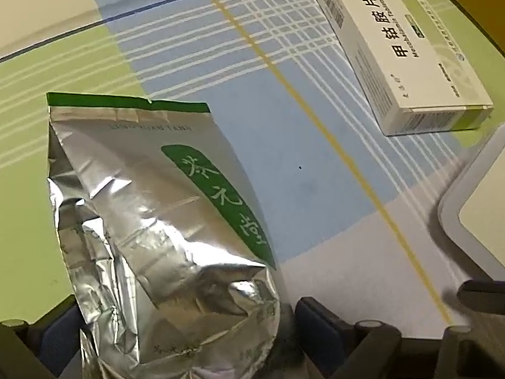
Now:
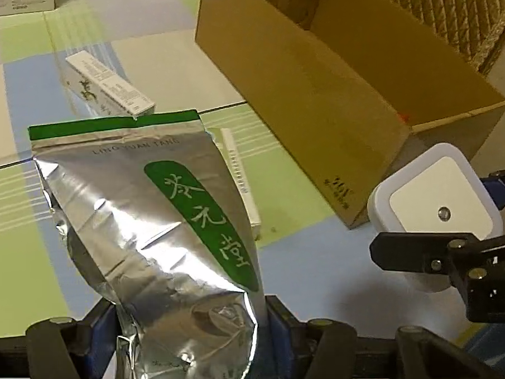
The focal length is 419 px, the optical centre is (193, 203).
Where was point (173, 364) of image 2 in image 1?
moved
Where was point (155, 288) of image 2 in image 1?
moved
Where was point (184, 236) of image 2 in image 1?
moved
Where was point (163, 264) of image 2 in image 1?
moved
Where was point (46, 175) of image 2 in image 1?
moved
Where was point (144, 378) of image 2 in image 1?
moved
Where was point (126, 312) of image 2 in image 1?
moved
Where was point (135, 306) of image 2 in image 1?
moved
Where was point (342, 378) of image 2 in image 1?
on the gripper
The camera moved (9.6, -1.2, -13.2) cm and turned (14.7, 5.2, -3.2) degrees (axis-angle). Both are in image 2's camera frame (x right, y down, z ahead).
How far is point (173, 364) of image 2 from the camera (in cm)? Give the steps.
In image 1: it moved, so can't triangulate
Estimated depth ≈ 11.8 cm
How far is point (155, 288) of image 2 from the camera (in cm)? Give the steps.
In image 1: it moved, so can't triangulate
Estimated depth ≈ 12.3 cm
